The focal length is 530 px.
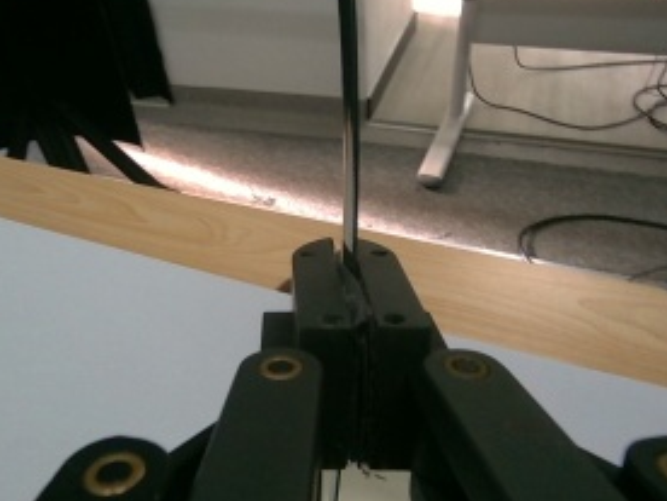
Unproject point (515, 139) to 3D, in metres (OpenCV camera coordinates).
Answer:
(0.571, -0.350, 1.701)

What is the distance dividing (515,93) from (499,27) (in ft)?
1.599

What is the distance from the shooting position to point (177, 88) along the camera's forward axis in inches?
77.78

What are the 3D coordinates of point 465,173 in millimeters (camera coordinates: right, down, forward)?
(387, -229, 1590)

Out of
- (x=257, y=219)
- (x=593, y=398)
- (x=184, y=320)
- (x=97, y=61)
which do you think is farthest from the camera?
(x=97, y=61)

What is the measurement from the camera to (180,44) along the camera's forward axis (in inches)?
72.78

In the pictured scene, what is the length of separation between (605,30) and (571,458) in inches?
62.86

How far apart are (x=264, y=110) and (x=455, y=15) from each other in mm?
1066

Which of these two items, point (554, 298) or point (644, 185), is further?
point (644, 185)

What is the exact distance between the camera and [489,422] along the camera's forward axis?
0.206 ft

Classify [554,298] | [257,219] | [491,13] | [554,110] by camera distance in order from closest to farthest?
[554,298] < [257,219] < [491,13] < [554,110]

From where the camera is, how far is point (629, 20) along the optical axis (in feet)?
4.456

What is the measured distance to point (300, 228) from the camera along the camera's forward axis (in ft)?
1.459

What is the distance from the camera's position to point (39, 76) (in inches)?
55.97

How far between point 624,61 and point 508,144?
29.18 inches

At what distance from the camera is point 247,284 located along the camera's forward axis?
1.214 feet

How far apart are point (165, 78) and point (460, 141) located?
1118mm

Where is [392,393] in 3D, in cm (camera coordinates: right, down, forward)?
(0.9, 2.2, 8.2)

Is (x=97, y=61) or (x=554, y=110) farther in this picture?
(x=554, y=110)

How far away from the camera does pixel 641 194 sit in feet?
4.903

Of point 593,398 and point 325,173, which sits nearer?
point 593,398

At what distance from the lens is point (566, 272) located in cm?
39.3

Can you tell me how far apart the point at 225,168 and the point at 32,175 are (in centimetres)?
116.5
